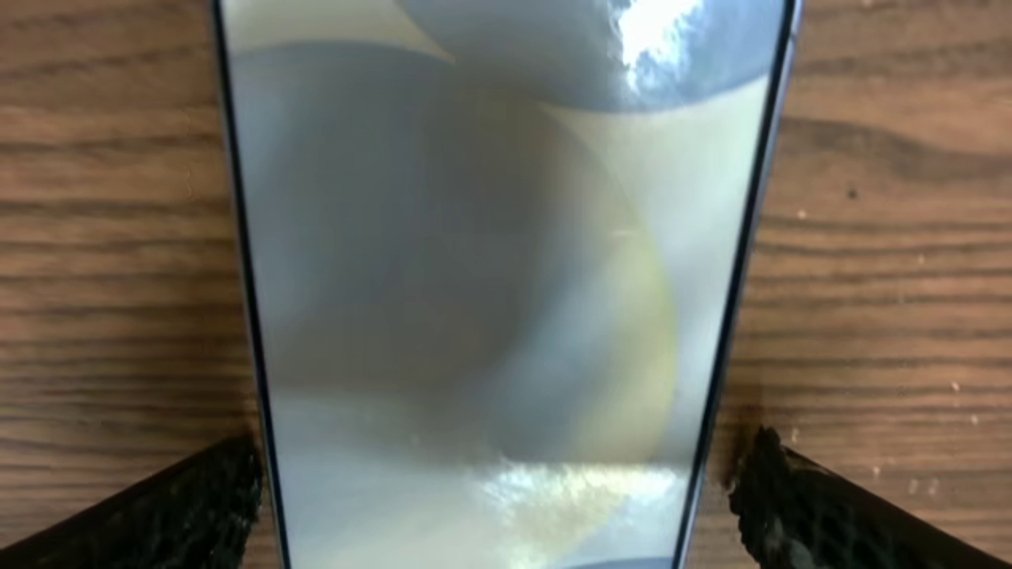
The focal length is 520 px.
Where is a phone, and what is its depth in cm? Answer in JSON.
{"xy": [500, 150], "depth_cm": 7.7}
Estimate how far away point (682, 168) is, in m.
0.079
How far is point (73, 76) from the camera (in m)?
0.073
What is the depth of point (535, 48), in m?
0.073
